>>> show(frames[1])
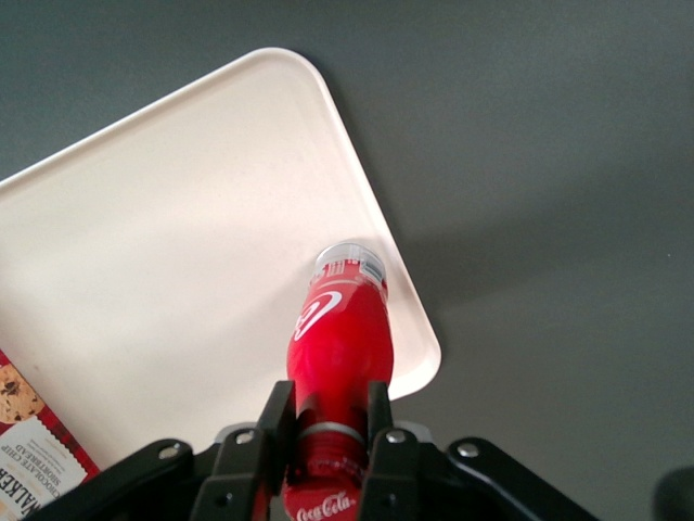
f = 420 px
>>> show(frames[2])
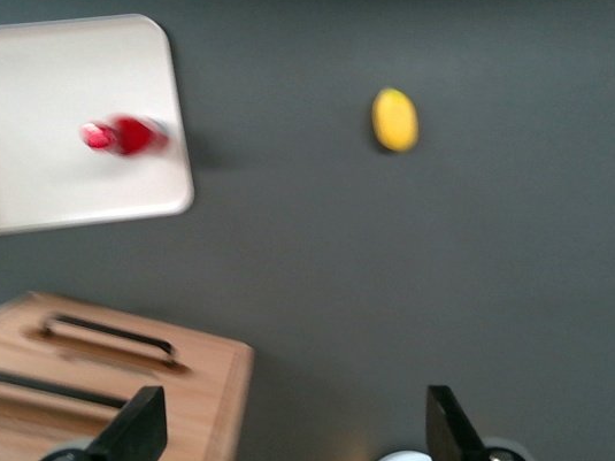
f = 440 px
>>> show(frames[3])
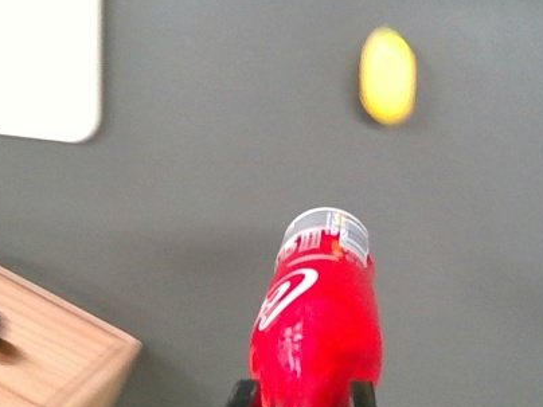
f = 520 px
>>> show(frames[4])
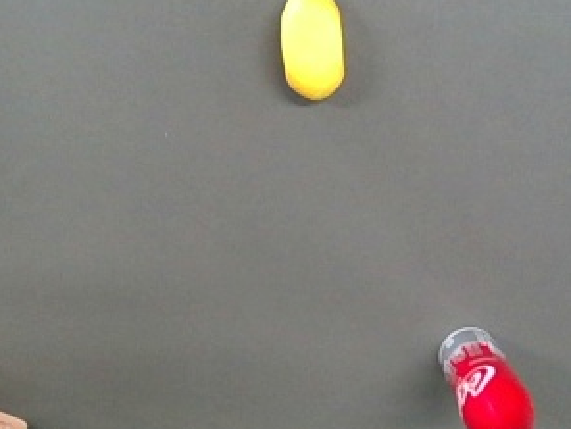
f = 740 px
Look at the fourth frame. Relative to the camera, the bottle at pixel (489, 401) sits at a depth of 51.0 centimeters.
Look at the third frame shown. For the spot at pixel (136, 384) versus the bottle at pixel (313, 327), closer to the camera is the bottle at pixel (313, 327).
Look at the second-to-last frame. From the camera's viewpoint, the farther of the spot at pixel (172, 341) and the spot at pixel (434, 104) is the spot at pixel (172, 341).
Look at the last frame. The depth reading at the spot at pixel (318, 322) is 63.2 centimeters.
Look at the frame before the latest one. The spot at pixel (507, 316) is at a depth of 54.0 centimeters.
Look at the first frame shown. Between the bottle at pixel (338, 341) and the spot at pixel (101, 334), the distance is 24.0 centimeters.
